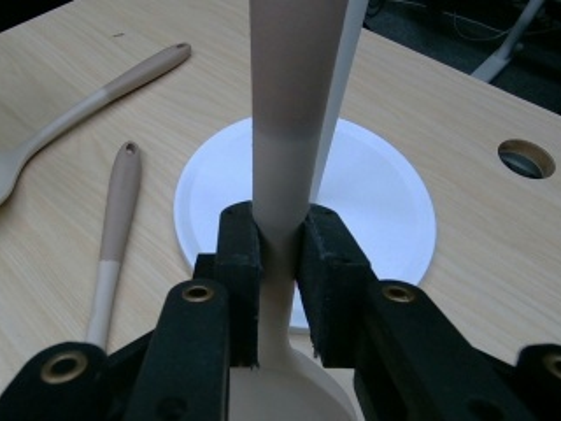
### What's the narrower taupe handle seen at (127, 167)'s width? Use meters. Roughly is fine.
0.02 meters

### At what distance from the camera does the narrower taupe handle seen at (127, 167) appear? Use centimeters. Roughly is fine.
32 centimeters

